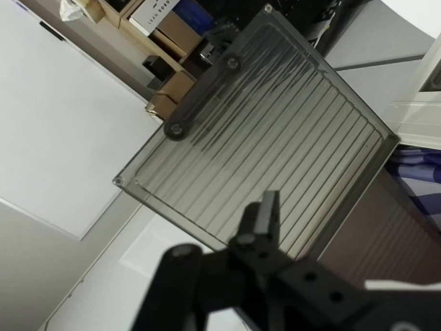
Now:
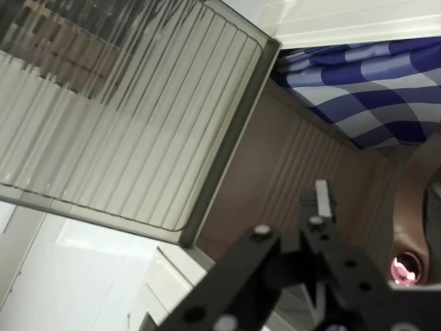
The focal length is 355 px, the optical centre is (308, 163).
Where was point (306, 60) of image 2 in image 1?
[420, 157]
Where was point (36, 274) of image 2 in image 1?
[96, 286]
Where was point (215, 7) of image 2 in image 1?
[355, 102]
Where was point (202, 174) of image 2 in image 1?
[312, 236]
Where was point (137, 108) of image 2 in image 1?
[278, 170]
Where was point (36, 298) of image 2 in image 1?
[89, 310]
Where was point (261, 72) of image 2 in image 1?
[379, 160]
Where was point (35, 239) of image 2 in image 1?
[104, 253]
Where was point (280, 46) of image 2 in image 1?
[399, 141]
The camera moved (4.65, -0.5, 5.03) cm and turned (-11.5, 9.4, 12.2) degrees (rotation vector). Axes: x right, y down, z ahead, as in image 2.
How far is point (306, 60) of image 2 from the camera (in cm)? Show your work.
Match in image 1: (420, 157)
Lens distortion: small
With the camera's turn undone = (420, 157) rotated by (11.5, -9.4, -12.2) degrees = (350, 69)
Disparity in x = 350 - 306 = 44 px
Pixels from centre = 350 - 308 = 42 px
Depth = (focal length × move right - pixels from centre × move ahead) / disparity = (355 × 4.65 - 42 × 5.03) / 44 = (1650.75 - 211.26) / 44 = 1439.49 / 44 = 32.7 cm
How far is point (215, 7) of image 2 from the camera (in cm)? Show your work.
Match in image 1: (355, 102)
Lens distortion: small
With the camera's turn undone = (355, 102) rotated by (11.5, -9.4, -12.2) degrees = (275, 23)
Disparity in x = 275 - 215 = 60 px
Pixels from centre = 275 - 308 = -33 px
Depth = (focal length × move right - pixels from centre × move ahead) / disparity = (355 × 4.65 - (-33) × 5.03) / 60 = (1650.75 - (-165.99)) / 60 = 1816.74 / 60 = 30.3 cm
